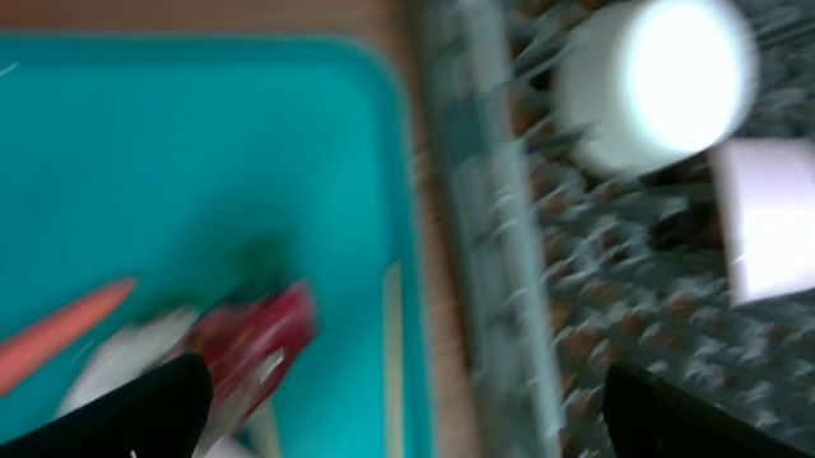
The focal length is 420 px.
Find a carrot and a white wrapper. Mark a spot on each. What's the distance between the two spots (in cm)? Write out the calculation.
Carrot: pixel (64, 337), depth: about 23.3 cm
White wrapper: pixel (127, 369), depth: about 23.3 cm
Gap in the image plane: about 4.1 cm
Depth gap = 23.3 - 23.3 = 0.0 cm
Straight-line distance = sqrt(gap in the image plane^2 + depth gap^2) = sqrt(4.1^2 + 0.0^2) = 4.1 cm
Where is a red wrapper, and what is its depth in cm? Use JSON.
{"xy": [261, 350], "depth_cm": 24.2}
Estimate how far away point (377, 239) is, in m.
0.296
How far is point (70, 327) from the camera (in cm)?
23.3
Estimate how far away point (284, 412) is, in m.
0.283
